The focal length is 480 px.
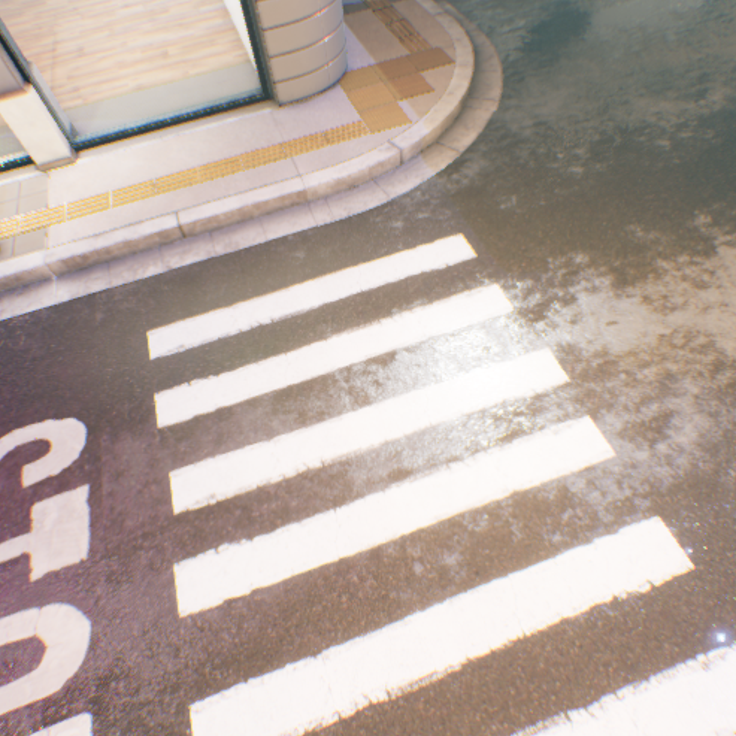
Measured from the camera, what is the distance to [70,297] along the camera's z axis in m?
4.71

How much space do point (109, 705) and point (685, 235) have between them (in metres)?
5.86

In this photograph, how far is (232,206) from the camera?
498 cm

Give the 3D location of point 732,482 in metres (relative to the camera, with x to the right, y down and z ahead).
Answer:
(2.46, 0.78, 3.31)

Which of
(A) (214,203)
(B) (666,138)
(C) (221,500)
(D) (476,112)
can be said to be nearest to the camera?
(C) (221,500)

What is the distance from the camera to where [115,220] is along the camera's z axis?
501 centimetres

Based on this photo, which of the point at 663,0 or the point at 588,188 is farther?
the point at 663,0

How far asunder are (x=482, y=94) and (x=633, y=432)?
4.74 meters

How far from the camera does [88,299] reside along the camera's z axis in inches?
185

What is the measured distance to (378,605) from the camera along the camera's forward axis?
304 centimetres

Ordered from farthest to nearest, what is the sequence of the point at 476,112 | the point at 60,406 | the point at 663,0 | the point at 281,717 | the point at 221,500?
1. the point at 663,0
2. the point at 476,112
3. the point at 60,406
4. the point at 221,500
5. the point at 281,717

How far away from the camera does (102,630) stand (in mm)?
3054

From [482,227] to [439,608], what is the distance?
138 inches

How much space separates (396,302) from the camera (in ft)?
14.4

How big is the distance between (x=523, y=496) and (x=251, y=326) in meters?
2.69

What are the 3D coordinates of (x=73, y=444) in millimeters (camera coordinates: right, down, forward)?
(-2400, 620, 3817)

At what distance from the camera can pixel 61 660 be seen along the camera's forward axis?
117 inches

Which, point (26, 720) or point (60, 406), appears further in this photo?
point (60, 406)

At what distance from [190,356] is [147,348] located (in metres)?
0.45

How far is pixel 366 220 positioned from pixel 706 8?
6.26m

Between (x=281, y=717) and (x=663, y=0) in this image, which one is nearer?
(x=281, y=717)

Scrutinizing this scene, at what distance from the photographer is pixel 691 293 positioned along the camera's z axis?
165 inches

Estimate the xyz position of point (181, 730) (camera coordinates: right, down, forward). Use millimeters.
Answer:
(-1089, 2109, 2742)
